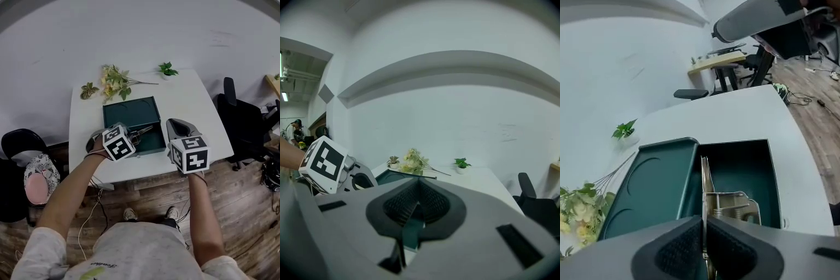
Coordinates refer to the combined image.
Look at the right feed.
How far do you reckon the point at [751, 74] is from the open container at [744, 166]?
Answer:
285.3 cm
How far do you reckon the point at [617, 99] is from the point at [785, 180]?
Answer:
63.6 cm
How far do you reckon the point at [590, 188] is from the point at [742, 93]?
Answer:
56.4 cm
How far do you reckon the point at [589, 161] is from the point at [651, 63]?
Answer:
68.6 cm
